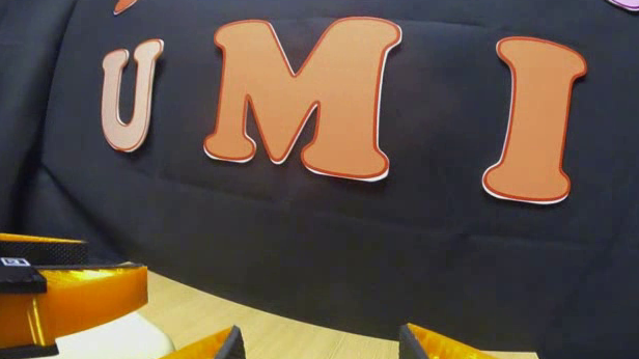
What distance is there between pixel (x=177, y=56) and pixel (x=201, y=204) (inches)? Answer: It comes to 14.8 inches.
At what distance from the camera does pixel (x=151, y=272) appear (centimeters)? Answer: Close to 78.4 centimeters.
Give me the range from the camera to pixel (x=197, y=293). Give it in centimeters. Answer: That's 73.8 centimeters.
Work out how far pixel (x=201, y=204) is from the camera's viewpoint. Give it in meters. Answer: It's roughly 0.672 meters from the lens.
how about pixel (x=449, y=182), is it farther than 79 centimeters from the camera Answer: No
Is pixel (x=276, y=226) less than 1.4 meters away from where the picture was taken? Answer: Yes
